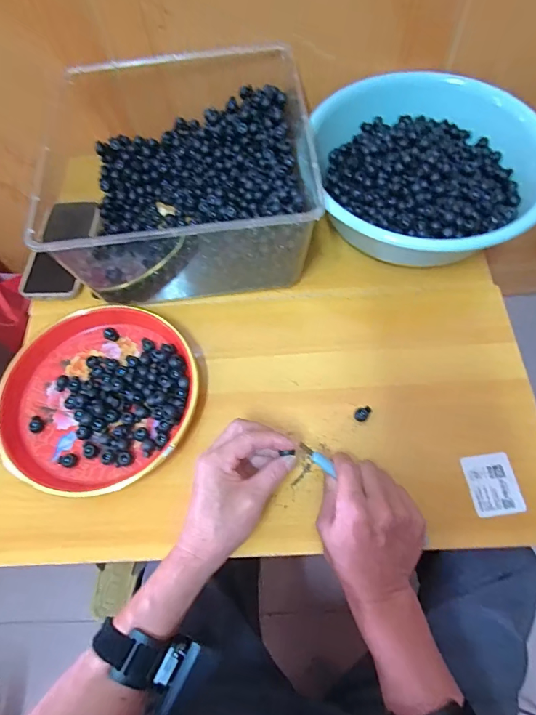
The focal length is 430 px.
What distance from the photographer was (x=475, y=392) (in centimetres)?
46.4

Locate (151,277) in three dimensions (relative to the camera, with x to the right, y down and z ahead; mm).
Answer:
(-138, -95, 507)

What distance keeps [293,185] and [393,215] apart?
0.12 metres

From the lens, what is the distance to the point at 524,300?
3.349ft

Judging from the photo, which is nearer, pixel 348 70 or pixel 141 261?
pixel 141 261

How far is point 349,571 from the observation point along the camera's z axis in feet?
1.24

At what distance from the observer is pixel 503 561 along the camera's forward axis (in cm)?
50.9

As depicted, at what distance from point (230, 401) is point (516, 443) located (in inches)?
12.11

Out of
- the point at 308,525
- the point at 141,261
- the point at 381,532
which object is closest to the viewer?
the point at 381,532

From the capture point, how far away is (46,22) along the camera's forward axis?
49.0 cm

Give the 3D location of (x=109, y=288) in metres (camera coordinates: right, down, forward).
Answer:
(-0.187, -0.082, 0.503)

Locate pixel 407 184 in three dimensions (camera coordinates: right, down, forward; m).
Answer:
(0.163, -0.202, 0.500)

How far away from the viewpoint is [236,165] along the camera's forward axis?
56.2cm

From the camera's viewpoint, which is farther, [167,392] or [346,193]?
[346,193]

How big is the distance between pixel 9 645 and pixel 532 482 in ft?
3.09

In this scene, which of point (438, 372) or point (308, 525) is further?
point (438, 372)

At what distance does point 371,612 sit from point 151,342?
35.7 centimetres

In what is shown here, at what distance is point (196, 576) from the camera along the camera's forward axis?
364 mm

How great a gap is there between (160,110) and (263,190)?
19.7 cm

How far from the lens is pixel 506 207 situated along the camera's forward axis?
1.623 ft

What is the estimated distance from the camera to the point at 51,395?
1.616ft

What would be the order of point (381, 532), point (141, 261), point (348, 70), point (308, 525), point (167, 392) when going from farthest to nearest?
point (348, 70), point (141, 261), point (167, 392), point (308, 525), point (381, 532)

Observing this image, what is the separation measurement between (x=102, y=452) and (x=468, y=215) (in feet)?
1.57
